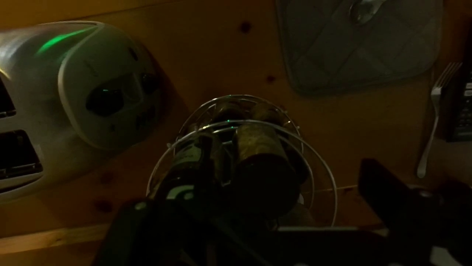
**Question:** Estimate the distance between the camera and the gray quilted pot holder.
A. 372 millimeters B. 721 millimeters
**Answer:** A.

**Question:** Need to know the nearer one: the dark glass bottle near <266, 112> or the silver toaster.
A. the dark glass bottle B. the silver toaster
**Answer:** B.

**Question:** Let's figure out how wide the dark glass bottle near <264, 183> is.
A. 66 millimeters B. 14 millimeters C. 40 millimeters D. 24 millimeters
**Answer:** C.

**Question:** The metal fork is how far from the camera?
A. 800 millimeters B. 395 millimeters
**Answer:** B.

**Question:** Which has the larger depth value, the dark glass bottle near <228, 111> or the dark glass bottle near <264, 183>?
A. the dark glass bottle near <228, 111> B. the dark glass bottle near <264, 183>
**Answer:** A.

